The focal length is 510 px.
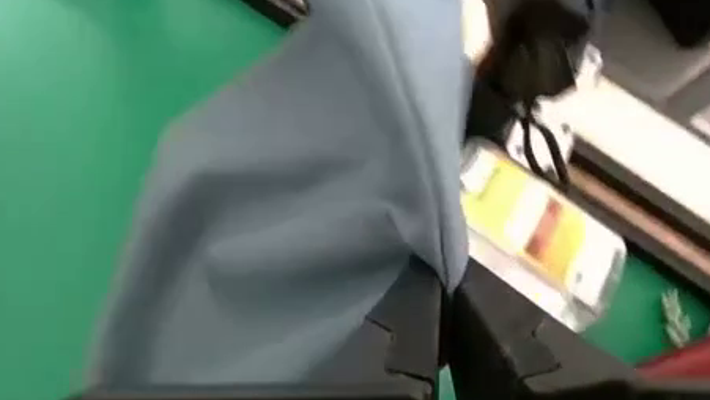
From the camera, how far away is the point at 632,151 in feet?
1.648

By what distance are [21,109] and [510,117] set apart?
0.357 metres

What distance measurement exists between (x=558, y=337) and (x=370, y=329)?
25 mm

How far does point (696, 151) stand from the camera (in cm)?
53.4

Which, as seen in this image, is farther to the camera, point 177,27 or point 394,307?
point 177,27

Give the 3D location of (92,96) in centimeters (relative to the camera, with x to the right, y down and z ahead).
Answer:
(-19.1, -7.5, 38.3)

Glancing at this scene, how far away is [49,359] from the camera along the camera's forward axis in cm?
29.8

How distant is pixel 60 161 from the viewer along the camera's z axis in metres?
0.355

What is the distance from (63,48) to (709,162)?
0.621 m

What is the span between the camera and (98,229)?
0.340 m

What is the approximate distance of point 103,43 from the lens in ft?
1.337

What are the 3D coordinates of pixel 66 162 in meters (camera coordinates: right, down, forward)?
(-0.194, -0.025, 0.356)

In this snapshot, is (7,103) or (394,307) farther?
(7,103)

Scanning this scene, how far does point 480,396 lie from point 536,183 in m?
0.334

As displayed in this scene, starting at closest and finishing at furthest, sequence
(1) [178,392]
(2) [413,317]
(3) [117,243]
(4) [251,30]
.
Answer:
(1) [178,392]
(2) [413,317]
(3) [117,243]
(4) [251,30]

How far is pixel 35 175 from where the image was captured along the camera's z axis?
0.346 metres

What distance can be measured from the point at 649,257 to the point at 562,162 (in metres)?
0.115

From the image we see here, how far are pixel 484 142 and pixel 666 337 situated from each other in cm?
22.4

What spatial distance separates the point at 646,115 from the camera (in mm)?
541

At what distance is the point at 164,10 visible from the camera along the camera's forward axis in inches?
17.24

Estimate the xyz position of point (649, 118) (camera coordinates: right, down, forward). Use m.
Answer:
(0.321, -0.088, 0.539)

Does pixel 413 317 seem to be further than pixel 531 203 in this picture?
No

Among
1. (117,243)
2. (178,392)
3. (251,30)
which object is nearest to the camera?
(178,392)
